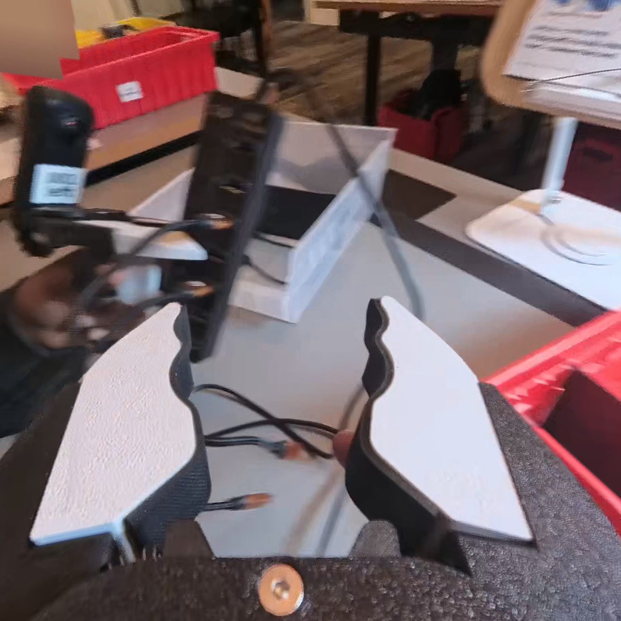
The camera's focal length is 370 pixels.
[request] Is point (191, 33) nearer to the point the photo was taken from than point (220, 413)? (yes/no)
[reply] No
[request] Point (479, 581) — depth (cm)?
[reply] Approximately 5.4cm.
[request] Is distance camera to point (404, 164) smaller than 40cm? (yes/no)
[reply] No
[request] depth of point (600, 93)
(Unit: cm)
[reply] Point (600, 93) sits about 35.5cm away.
